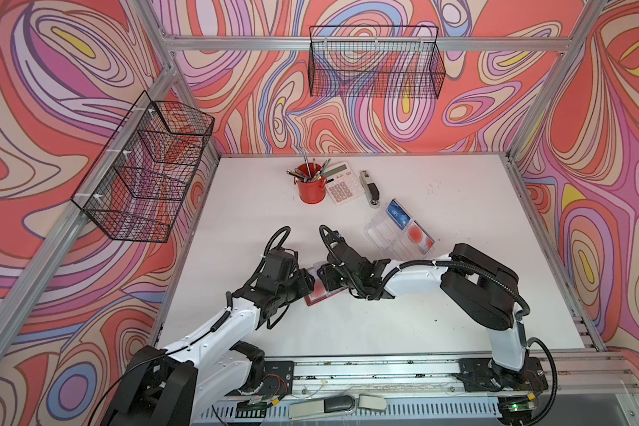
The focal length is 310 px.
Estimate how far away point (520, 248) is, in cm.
98.7
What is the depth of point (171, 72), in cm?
94.7
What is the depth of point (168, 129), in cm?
90.3
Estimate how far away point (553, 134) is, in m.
1.06
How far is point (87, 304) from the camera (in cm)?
65.8
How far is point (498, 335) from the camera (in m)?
0.57
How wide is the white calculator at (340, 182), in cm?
12.8
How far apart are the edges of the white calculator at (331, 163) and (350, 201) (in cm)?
16.4
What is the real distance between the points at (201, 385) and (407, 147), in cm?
101.3
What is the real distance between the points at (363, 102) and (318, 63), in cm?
20.8
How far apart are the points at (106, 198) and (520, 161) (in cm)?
134.3
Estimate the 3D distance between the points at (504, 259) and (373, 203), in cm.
44.6
